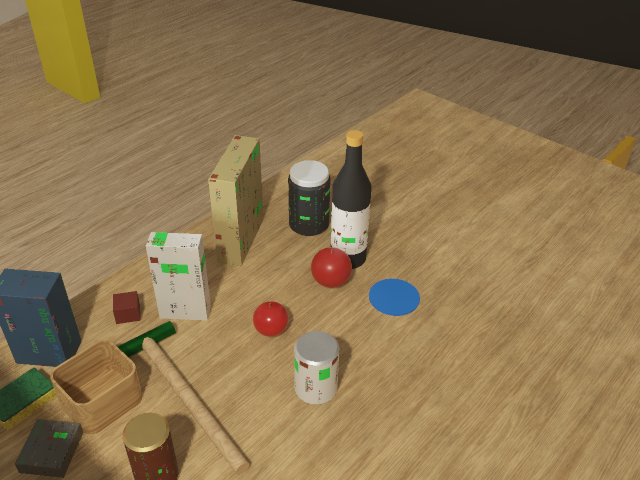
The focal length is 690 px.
Find the depth of the box at (236, 199).
about 1.32 m
Report the point-to-point distance between the spot at pixel (102, 356) and the box at (236, 199).
about 0.38 m
Tell me if the coaster at (394, 297) is beyond 3 m from the camera. Return a boolean.
false
